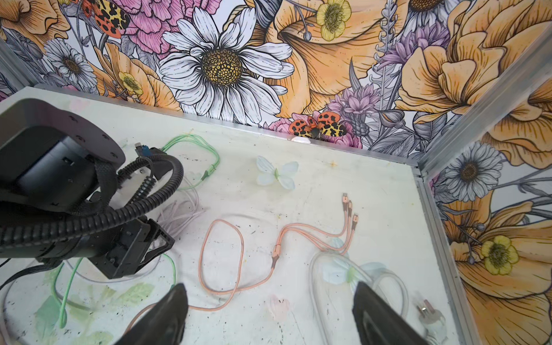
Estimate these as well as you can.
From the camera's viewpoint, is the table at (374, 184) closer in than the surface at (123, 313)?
No
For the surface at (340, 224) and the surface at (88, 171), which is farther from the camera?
surface at (340, 224)
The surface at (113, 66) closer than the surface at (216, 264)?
No
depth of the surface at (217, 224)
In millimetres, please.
370
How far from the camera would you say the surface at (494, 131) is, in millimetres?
410
